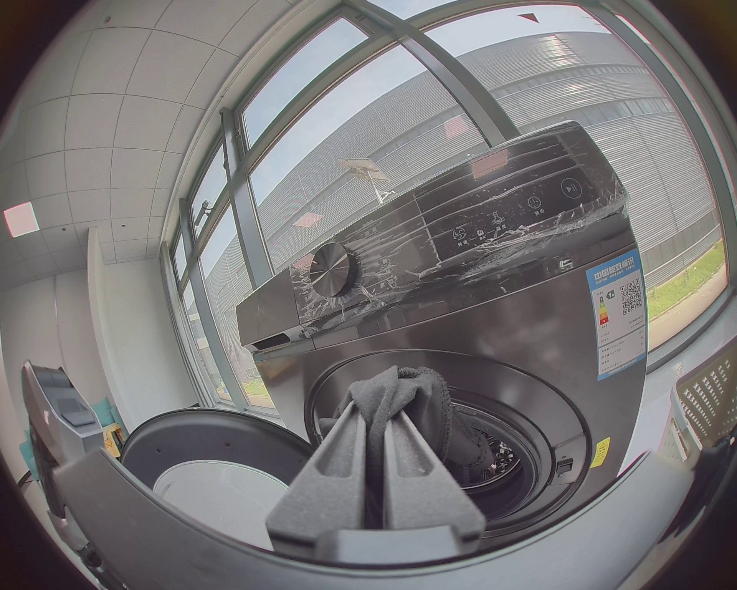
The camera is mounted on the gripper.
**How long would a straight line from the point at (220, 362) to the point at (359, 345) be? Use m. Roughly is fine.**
Around 2.57 m

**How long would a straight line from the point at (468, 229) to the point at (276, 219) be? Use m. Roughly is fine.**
Around 1.40 m

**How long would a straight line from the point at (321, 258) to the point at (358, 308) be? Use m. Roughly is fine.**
Around 0.07 m

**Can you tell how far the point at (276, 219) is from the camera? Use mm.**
Around 1252 mm

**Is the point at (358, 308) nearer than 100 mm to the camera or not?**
No

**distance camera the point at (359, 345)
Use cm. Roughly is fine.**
Around 23 cm

